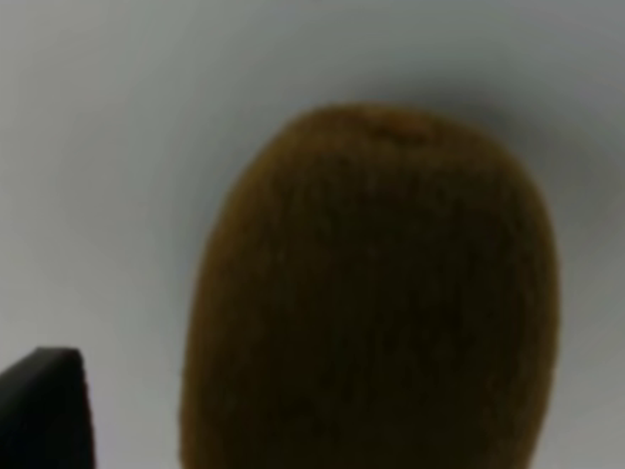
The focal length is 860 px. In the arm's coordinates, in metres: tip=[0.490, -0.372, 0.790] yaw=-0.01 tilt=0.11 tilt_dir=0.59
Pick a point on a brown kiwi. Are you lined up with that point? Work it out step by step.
Brown kiwi: pixel (377, 304)
Spot straight below the gripper: (411, 383)
Offset right in the image ≈ -0.005 m
Offset up in the image ≈ 0.011 m
Image right, in the arm's axes = (cos(yaw), sin(yaw)) = (cos(-0.01), sin(-0.01)) = (1.000, -0.010)
Image up, in the arm's axes = (-sin(yaw), cos(yaw)) = (0.010, 1.000)
Move = offset right · image right + offset up · image up = -0.005 · (1.000, -0.010) + 0.011 · (0.010, 1.000) = (-0.005, 0.011) m
New position = tip + move = (0.490, -0.372) + (-0.005, 0.011) = (0.485, -0.361) m
Distance to move = √((-0.005)² + 0.011²) = 0.012 m
Lined up (within 0.02 m)? 0.012 < 0.02, so yes
